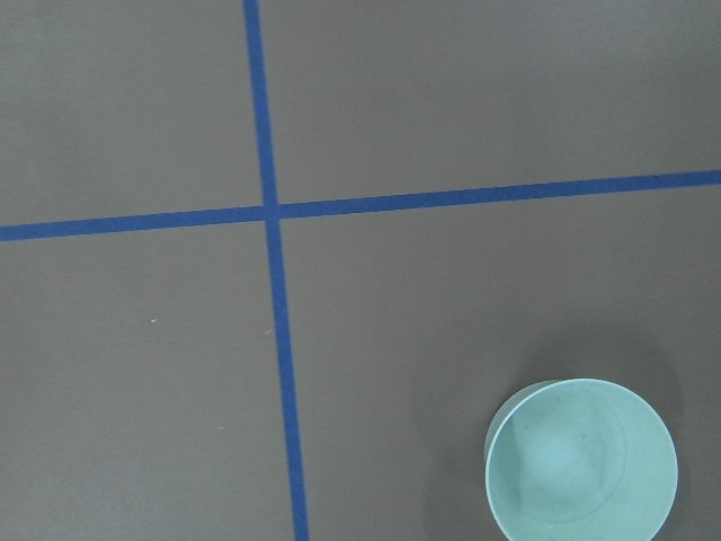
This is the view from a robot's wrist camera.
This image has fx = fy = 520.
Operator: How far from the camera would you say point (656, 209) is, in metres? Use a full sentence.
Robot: Point (656, 209) is at a depth of 0.369 metres.
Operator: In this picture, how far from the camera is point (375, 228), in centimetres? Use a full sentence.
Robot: Measured from the camera, point (375, 228) is 36.3 centimetres away.
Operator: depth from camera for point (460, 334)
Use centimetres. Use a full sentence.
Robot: From where the picture was taken, point (460, 334) is about 36.6 centimetres away.
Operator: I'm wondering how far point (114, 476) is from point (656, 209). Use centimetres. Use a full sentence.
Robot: Taking depth into account, point (656, 209) and point (114, 476) are 42.3 centimetres apart.
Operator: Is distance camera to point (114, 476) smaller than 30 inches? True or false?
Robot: true
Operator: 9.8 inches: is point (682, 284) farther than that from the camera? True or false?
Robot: true
